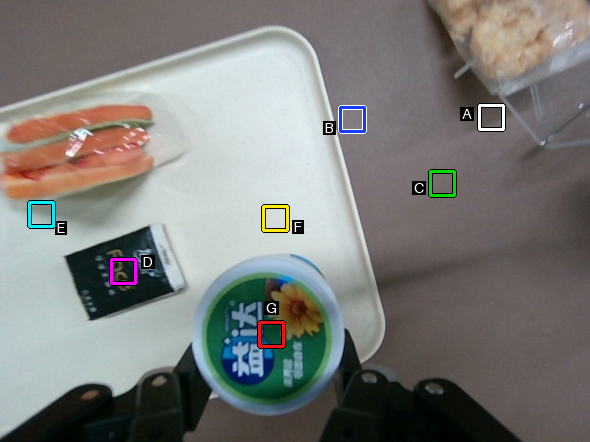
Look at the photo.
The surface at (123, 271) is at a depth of 262 mm.
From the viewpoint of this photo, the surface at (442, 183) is 275 mm away.
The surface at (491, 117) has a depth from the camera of 269 mm.
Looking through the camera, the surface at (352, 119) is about 276 mm away.
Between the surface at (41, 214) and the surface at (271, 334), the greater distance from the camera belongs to the surface at (41, 214).
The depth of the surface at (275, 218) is 282 mm.
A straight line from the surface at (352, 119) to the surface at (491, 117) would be 106 mm long.
